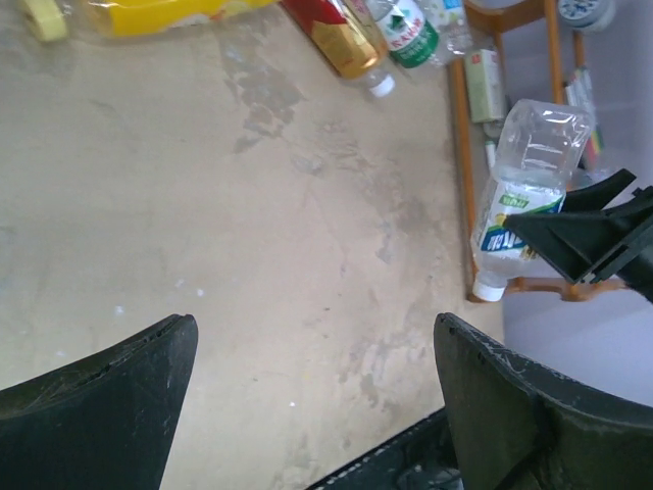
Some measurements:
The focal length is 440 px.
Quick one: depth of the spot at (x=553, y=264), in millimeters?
The camera is 388 mm from the spot at (x=553, y=264).
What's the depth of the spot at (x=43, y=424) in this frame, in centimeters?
Depth: 7.1 cm.
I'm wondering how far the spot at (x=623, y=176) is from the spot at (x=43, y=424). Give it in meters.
0.491 m or so.
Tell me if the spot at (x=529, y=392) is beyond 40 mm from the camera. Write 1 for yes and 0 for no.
1
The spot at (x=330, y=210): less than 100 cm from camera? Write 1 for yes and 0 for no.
1
